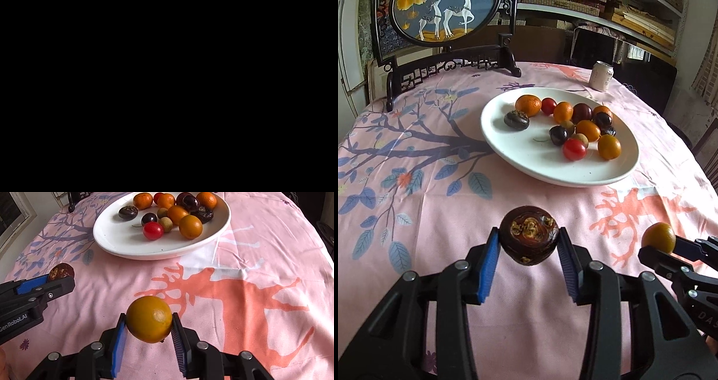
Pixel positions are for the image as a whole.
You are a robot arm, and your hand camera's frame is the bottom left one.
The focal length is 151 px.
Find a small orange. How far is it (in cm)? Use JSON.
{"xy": [149, 319], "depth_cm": 10.2}
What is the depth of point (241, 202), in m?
0.272
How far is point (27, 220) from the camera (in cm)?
97.4
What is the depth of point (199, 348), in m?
0.072
